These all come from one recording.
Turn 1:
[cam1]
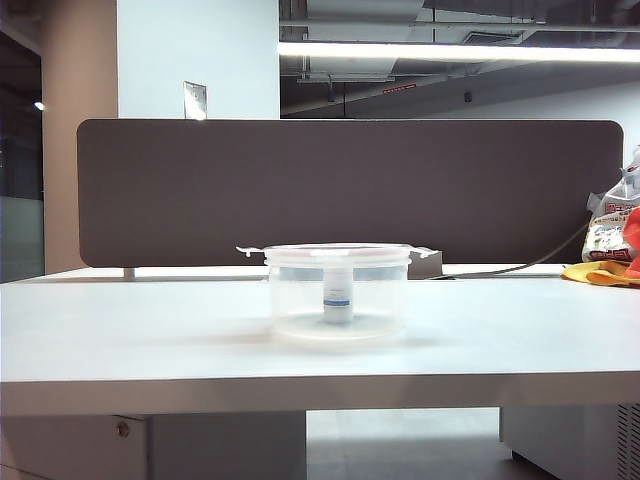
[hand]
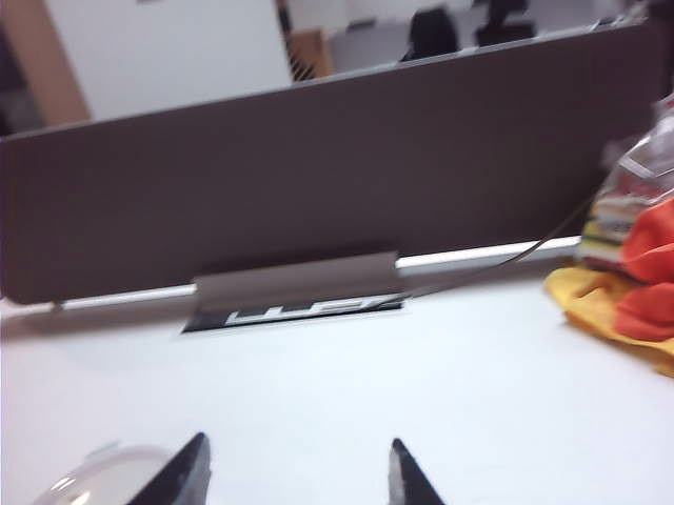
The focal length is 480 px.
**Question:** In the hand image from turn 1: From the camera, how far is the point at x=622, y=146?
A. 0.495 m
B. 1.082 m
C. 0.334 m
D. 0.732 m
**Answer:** D

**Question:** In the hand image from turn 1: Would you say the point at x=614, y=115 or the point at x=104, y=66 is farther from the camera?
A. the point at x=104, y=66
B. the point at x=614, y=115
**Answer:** A

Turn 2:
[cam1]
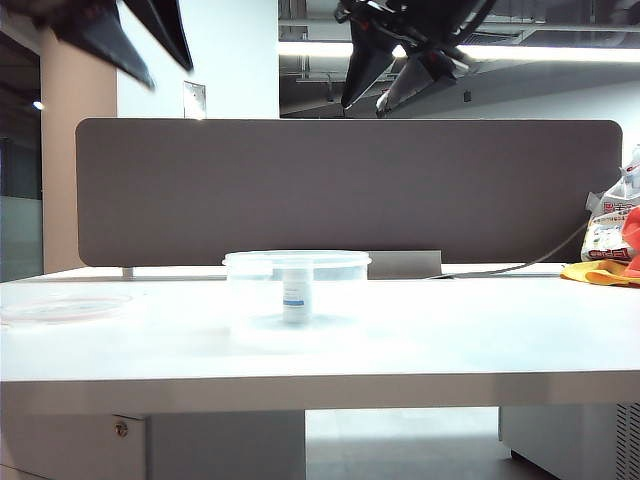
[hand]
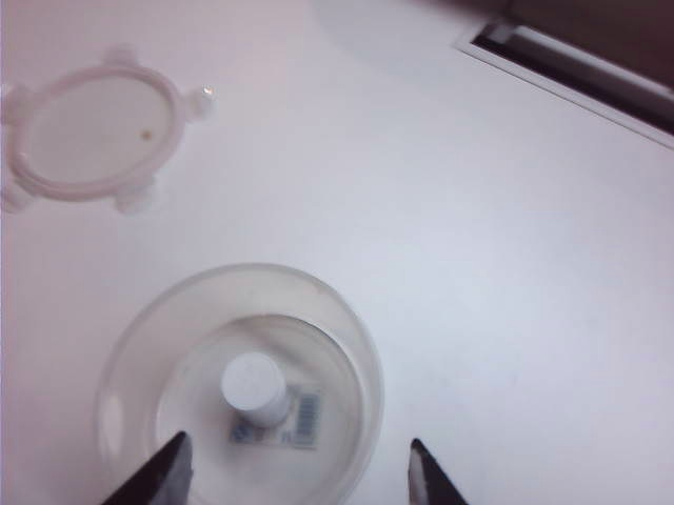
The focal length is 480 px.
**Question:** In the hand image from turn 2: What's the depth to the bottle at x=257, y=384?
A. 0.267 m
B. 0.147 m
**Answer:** A

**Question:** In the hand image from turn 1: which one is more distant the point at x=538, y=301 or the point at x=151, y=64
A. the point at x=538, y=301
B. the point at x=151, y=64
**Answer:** B

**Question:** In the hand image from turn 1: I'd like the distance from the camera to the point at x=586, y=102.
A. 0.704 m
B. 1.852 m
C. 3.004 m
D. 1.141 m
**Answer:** A

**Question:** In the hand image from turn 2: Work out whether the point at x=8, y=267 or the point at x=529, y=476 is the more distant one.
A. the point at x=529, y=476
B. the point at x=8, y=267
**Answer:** B

